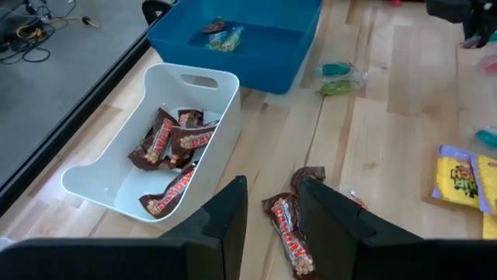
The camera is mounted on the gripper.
est. length of the white bin at x=107, y=182 (cm):
22
the dark brown-red candy bar at x=159, y=203 camera distance (cm):
28
closer to viewer the dark brown candy bar at x=190, y=116 vs the yellow packet at x=456, y=187:
yellow packet
the white bin at x=107, y=182 depth estimate (cm):
31
